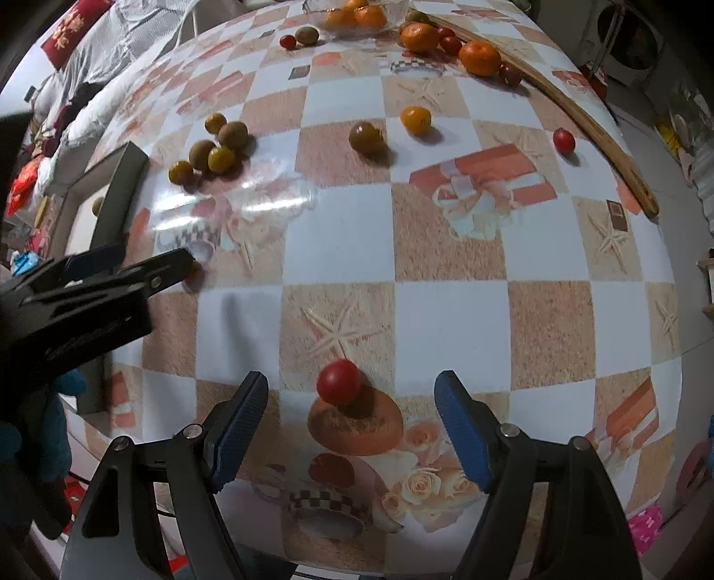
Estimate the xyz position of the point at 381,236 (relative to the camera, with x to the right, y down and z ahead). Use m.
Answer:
(0.018, -0.040, 0.155)

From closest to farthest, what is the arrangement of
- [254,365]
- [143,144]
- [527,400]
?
[527,400]
[254,365]
[143,144]

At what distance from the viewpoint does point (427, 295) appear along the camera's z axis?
0.478 feet

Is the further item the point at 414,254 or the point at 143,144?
the point at 143,144

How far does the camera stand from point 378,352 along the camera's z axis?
0.477 feet

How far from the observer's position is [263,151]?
0.599 feet

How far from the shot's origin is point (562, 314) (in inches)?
5.05

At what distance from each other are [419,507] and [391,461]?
0.117 feet

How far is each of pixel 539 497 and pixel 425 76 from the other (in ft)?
1.08

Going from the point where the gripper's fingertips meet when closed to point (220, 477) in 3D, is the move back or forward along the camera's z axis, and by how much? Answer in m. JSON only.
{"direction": "back", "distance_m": 0.068}

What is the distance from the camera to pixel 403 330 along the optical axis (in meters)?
0.14

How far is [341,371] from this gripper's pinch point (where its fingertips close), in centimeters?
0.7

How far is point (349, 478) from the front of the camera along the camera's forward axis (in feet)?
0.44

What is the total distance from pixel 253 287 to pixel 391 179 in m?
0.11

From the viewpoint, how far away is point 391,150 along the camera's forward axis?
16.3 cm

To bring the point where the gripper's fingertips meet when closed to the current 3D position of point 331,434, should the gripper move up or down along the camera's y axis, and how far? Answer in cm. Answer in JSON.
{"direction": "down", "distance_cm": 3.6}

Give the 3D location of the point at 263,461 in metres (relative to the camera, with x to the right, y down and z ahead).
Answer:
(-0.054, 0.097, 0.144)

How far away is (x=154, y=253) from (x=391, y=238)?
19.4 centimetres

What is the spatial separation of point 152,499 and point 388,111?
260 millimetres

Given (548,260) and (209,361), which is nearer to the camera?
(548,260)

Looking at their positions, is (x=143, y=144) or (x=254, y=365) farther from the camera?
(x=143, y=144)

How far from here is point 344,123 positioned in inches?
6.85

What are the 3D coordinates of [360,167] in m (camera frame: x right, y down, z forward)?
(0.007, -0.090, 0.165)

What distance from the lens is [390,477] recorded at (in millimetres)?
130

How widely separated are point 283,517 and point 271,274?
0.16 meters

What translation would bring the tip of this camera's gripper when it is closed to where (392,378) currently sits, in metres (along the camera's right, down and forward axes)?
(0.021, 0.003, 0.013)

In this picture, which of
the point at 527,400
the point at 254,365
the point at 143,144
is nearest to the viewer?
the point at 527,400
